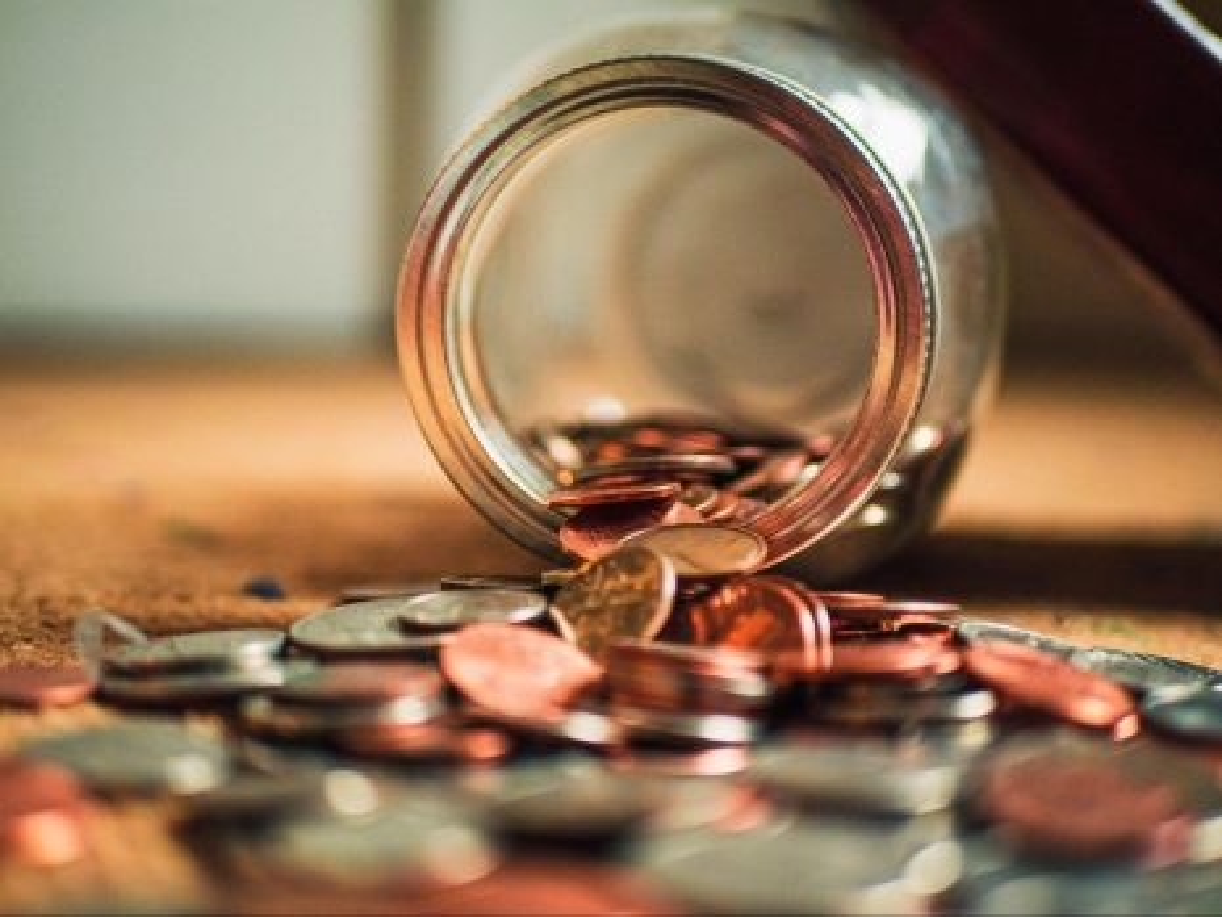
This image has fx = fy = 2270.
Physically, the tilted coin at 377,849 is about 20 millimeters in length.
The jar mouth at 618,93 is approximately 60 millimeters in width.
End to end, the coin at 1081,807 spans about 18 millimeters.
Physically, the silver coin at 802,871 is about 27 millimeters in length.
